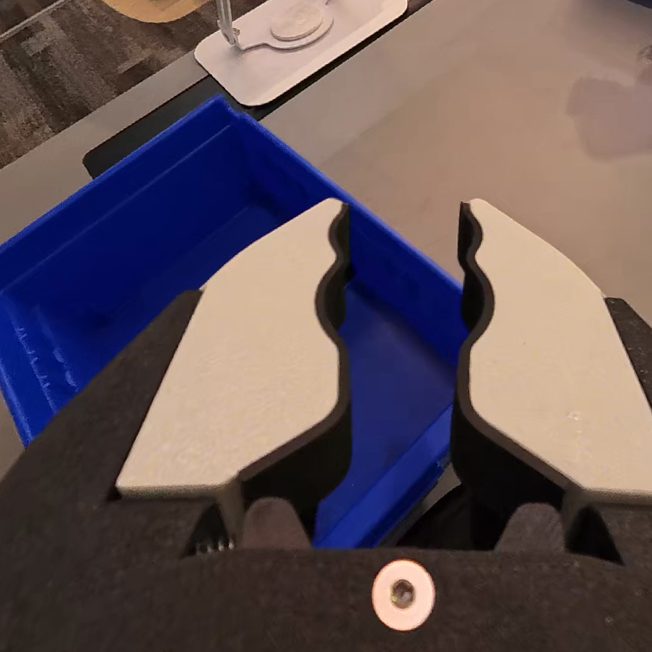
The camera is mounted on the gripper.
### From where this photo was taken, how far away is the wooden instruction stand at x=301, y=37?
Roughly 53.9 cm.

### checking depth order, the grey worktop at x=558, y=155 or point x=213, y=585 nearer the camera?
Point x=213, y=585 is closer.

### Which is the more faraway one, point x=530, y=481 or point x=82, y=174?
Probably point x=82, y=174.

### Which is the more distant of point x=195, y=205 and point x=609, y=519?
Point x=195, y=205 is the more distant one.

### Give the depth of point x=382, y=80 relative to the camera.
About 48.6 cm.

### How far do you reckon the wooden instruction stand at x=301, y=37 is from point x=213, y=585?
Straight line: 59.6 cm.

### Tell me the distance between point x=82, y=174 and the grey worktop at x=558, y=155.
Roughly 47.5 cm.

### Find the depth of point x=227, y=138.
Around 40.6 cm.

